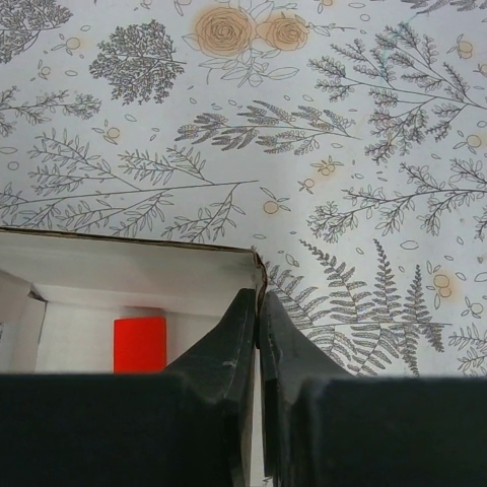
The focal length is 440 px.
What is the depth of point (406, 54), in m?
0.29
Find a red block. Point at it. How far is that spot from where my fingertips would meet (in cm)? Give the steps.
Where the fingertips would meet: pixel (257, 302), depth: about 14.9 cm
Red block: pixel (137, 332), depth: about 22.7 cm
Ahead = object depth - fingertip depth = 22.7 - 14.9 = 7.8 cm
Right of the fingertips: about -6.3 cm
Down from the fingertips: about 2.5 cm
Distance = sqrt(ahead^2 + right^2 + down^2) = sqrt(7.8^2 + (-6.3)^2 + 2.5^2) = 10.3 cm
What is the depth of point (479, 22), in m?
0.30
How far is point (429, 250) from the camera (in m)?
0.25
